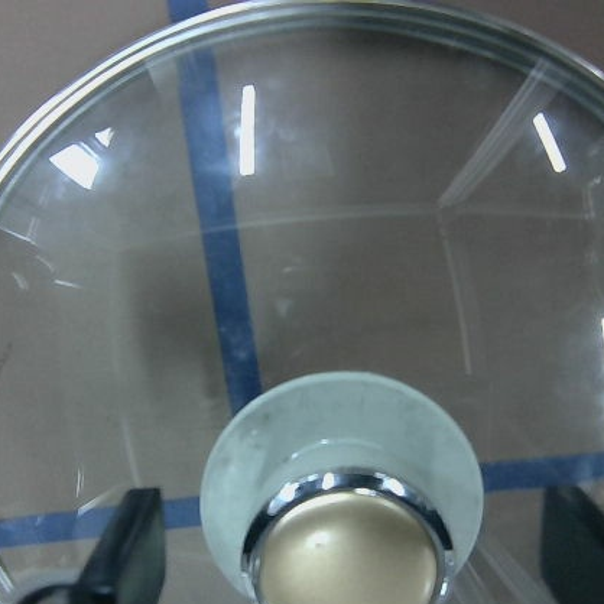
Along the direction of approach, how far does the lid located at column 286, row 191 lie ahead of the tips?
Close to 3.8 cm.
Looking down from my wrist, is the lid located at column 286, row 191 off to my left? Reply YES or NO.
YES
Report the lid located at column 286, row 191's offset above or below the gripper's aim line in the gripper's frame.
About 7.3 cm up.
